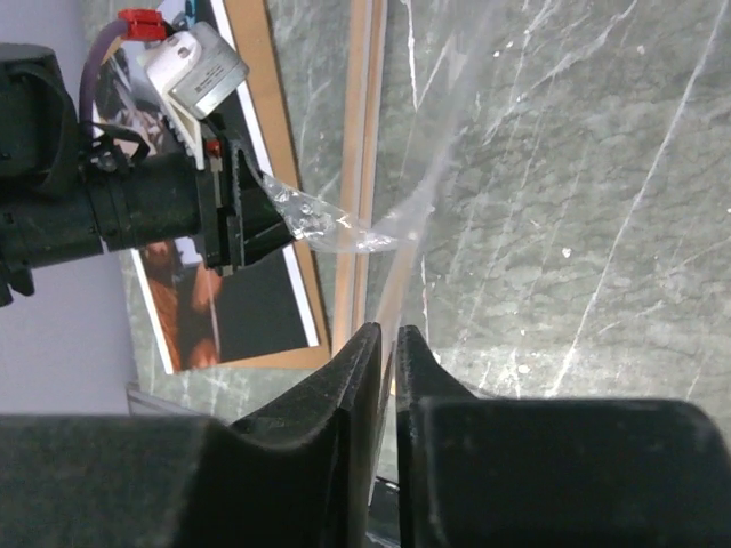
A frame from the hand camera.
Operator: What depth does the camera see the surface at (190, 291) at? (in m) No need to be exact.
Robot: 0.62 m.
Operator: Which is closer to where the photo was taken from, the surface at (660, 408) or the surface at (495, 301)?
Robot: The surface at (660, 408).
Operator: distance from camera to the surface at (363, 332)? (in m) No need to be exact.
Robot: 0.13 m.
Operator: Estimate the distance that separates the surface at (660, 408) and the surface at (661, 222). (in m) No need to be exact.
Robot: 0.30 m.
